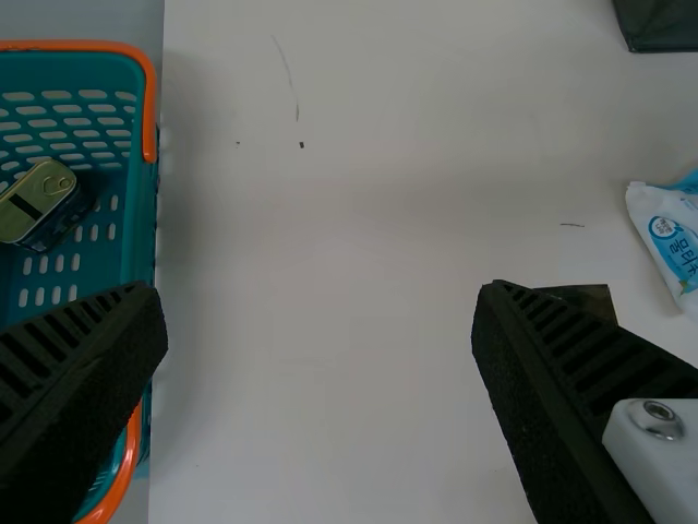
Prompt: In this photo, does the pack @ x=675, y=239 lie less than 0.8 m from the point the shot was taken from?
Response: yes

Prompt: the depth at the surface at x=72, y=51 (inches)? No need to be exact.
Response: 14 in

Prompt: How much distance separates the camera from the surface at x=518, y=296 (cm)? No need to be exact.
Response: 10 cm

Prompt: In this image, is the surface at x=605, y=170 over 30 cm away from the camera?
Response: yes

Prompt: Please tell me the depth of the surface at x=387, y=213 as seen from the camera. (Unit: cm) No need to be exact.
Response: 38 cm

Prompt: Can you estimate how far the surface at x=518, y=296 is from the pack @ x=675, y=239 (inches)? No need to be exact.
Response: 14 in

